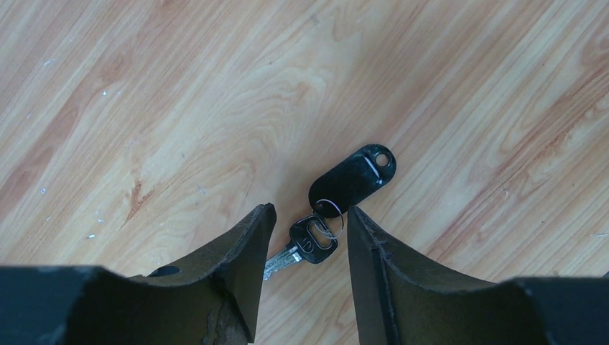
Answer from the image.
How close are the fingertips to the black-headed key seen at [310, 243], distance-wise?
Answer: Distance is 2.1 centimeters.
